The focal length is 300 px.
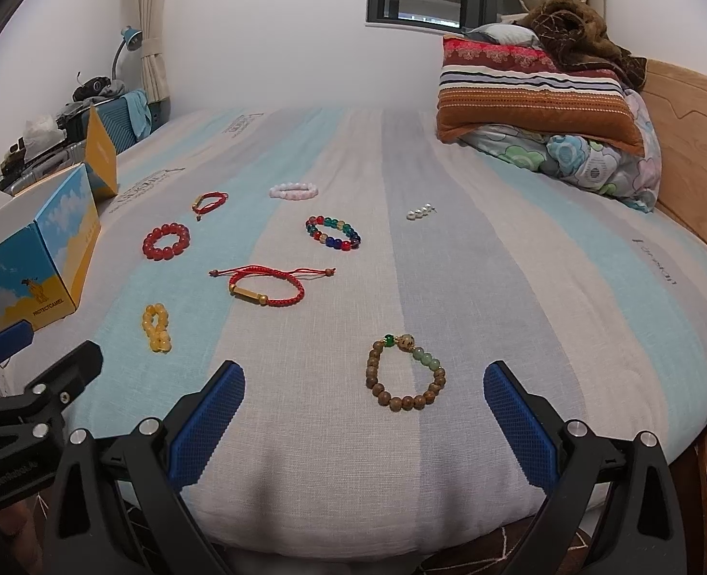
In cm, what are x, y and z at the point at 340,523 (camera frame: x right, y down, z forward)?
(-0.9, 13.1, 12.7)

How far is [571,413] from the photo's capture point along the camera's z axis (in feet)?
0.551

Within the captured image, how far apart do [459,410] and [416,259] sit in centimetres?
17.3

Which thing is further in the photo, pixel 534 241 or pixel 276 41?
pixel 276 41

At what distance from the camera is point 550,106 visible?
1.881ft

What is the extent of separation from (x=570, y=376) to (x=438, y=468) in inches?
5.63

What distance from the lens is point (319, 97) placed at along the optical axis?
109.4 cm

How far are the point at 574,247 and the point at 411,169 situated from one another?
1.199ft

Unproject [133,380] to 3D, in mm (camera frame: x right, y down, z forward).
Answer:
(-180, 76, 184)

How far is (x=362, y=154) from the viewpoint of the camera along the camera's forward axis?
2.170ft

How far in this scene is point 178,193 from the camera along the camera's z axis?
1.521 feet

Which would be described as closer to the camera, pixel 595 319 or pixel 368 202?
pixel 595 319

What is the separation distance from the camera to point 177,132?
2.980 ft

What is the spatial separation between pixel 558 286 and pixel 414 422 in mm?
242

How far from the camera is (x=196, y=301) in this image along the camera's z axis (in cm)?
25.3

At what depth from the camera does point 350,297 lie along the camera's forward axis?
264mm
